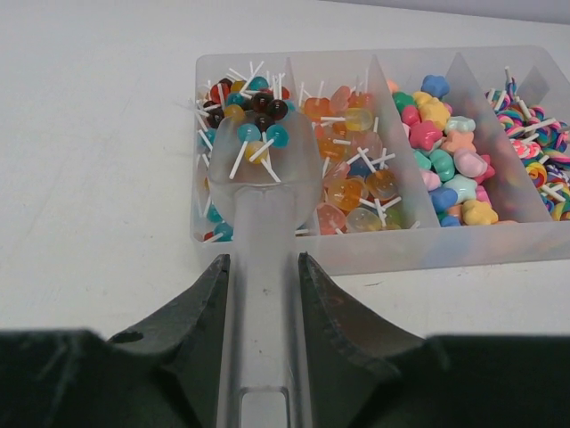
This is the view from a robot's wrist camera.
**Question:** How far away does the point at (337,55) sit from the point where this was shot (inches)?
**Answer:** 12.4 in

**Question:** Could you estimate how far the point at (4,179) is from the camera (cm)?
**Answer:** 29.9 cm

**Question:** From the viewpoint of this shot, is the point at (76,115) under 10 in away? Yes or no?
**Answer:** no

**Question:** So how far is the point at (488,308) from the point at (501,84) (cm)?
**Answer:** 19.9 cm

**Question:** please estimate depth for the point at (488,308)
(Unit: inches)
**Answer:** 10.2 in

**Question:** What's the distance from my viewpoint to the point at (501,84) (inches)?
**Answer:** 13.3 in

